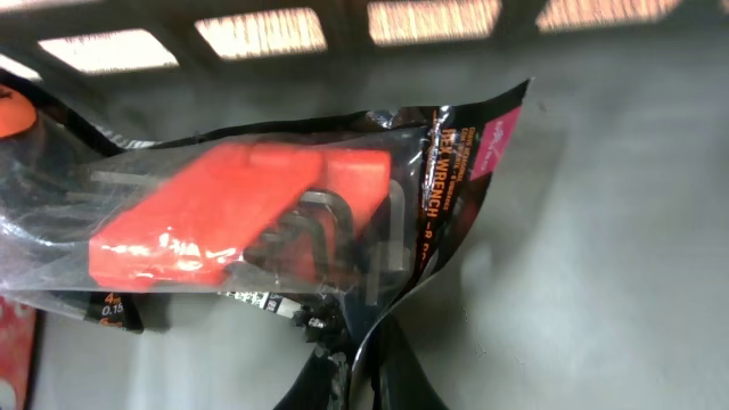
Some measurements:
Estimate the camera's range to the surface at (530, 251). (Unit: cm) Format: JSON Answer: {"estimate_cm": 10.0}
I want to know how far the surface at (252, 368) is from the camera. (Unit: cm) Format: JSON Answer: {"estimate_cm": 10.5}
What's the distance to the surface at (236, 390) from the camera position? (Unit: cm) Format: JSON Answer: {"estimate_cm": 10.5}
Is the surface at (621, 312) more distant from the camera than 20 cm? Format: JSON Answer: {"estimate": false}
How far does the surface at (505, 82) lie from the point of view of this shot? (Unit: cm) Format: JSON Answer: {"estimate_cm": 9.6}
